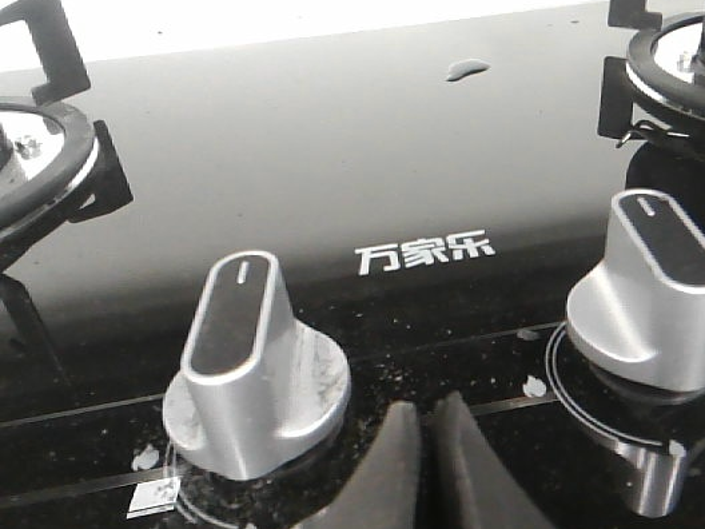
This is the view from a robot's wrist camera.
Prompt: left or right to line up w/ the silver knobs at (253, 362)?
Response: Left.

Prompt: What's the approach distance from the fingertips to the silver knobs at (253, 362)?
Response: About 0.018 metres.

